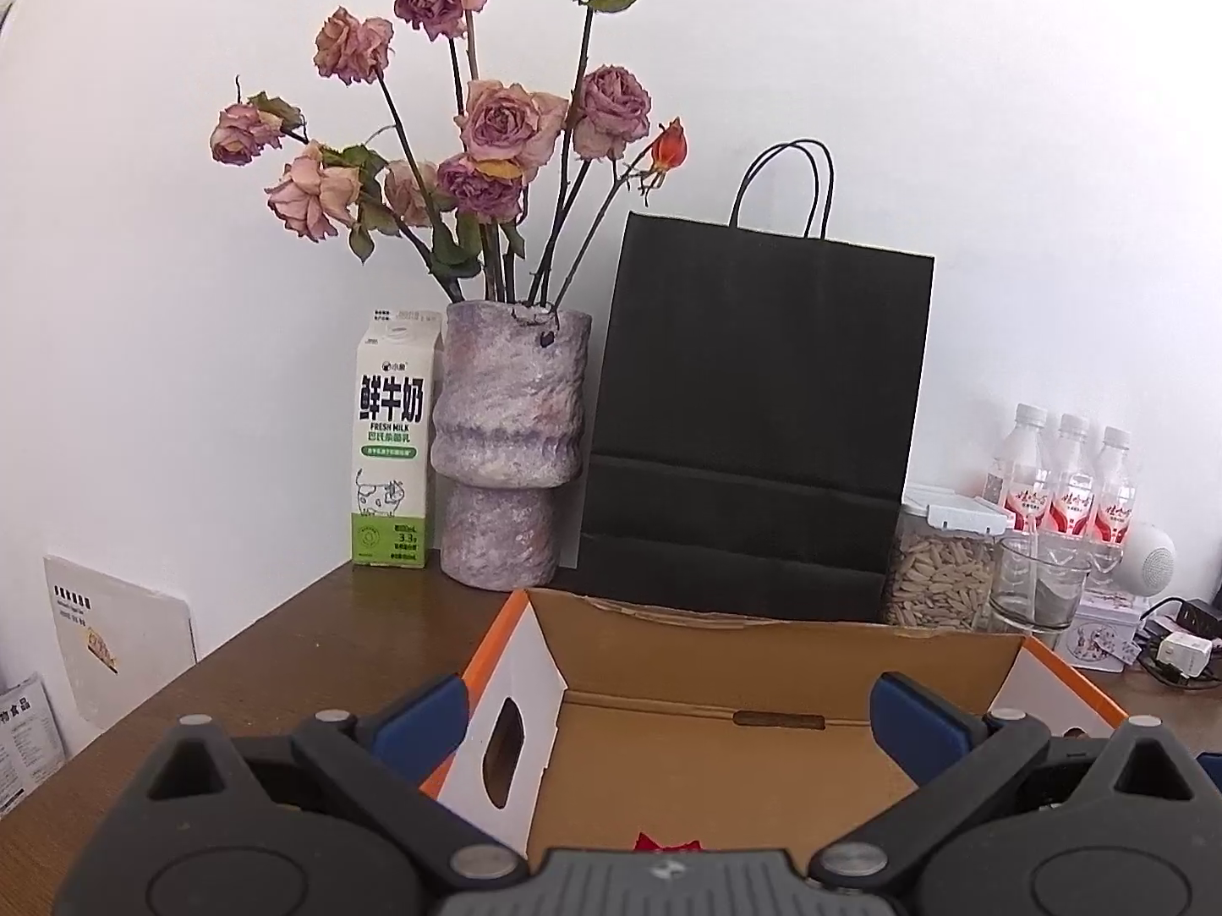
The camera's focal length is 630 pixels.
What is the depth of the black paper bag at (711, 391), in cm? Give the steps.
Physical size ≈ 24.8 cm
Edge pixels: (602, 373), (912, 426)
Apparent size = √((912 - 602)² + (426 - 373)²) = 314 px
Depth = focal length × physical size / apparent size = 630 × 24.8 / 314 = 49.8 cm
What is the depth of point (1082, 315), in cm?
54.5
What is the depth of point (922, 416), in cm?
58.2
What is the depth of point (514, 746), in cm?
26.5
